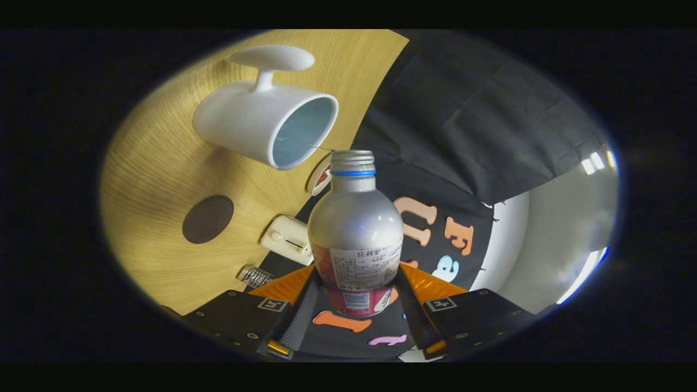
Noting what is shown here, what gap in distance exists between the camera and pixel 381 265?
0.11 m

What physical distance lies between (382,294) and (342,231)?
0.248 ft

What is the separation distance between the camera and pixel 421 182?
1005 millimetres

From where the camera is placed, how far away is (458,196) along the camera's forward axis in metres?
1.04

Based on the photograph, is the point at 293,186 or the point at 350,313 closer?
the point at 350,313

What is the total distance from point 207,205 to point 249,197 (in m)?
0.11

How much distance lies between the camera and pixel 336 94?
1.021ft

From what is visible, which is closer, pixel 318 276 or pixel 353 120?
pixel 318 276

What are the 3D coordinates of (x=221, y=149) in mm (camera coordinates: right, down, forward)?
(-147, -68, 148)

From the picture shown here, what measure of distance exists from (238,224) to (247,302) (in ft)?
0.93

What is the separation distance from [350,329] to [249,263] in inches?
25.19

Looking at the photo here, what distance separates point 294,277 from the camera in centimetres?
11.7

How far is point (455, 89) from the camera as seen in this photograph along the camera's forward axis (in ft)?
1.67

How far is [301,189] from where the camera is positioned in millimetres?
557

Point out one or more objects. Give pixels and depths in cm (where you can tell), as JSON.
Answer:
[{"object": "silver bottle", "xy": [355, 229], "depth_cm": 9.6}, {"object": "dark brown round coaster", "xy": [207, 220], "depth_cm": 18.6}, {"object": "wooden table", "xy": [162, 180]}, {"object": "black cloth wall", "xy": [479, 125], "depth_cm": 59.4}, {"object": "white cup", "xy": [256, 122]}, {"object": "metal spring-like clip", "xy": [254, 276], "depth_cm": 45.5}]

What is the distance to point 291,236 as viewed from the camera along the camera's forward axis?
0.48 meters

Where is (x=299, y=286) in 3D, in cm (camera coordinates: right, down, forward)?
(-3.6, 6.4, 10.4)

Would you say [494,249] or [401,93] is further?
[494,249]
